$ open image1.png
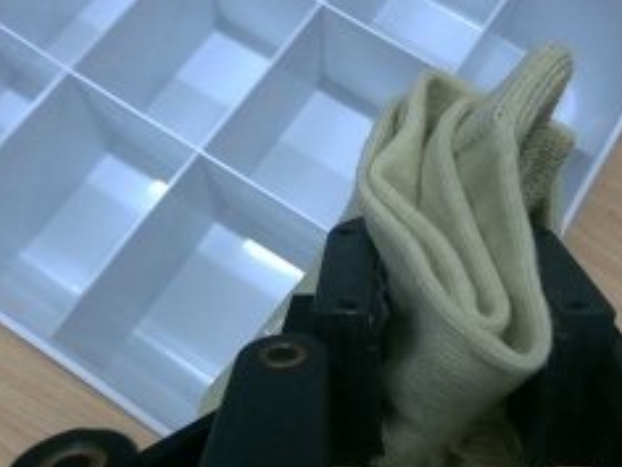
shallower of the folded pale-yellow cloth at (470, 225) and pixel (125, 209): the folded pale-yellow cloth at (470, 225)
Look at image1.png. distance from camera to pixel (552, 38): 265 millimeters
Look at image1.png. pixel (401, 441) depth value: 87 millimeters
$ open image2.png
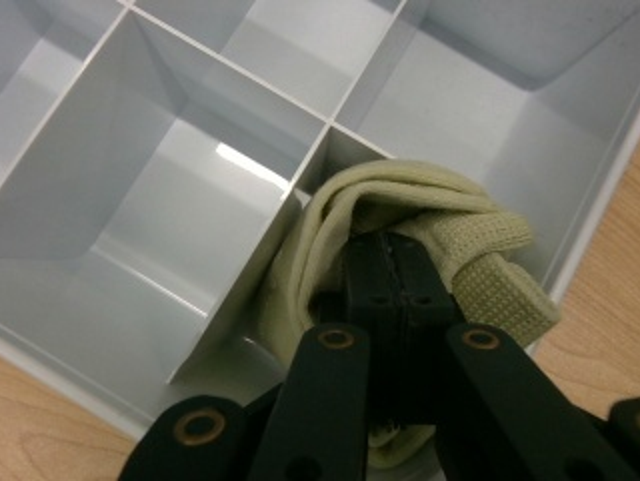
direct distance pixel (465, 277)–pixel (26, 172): 112 millimeters
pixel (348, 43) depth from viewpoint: 173 millimeters
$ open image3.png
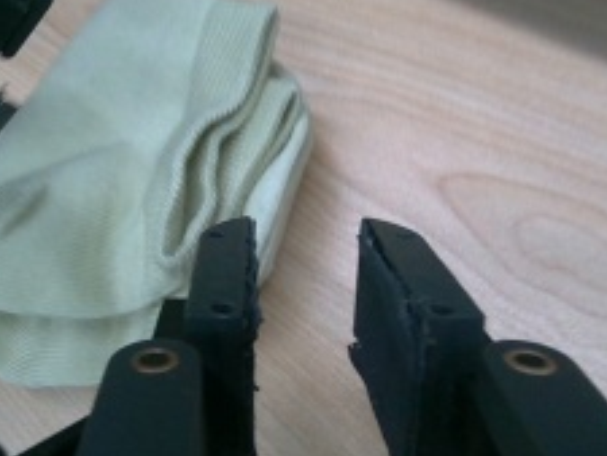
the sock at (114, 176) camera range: 137 millimeters
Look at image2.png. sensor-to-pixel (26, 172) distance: 116 millimeters
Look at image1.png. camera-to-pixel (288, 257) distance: 255 millimeters
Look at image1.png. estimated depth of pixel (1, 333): 256 millimeters
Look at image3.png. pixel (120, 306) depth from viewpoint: 128 millimeters
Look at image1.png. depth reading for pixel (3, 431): 244 millimeters
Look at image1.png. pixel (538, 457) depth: 77 millimeters
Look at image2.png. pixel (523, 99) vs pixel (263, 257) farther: pixel (523, 99)
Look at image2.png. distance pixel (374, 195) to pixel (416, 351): 34 millimeters
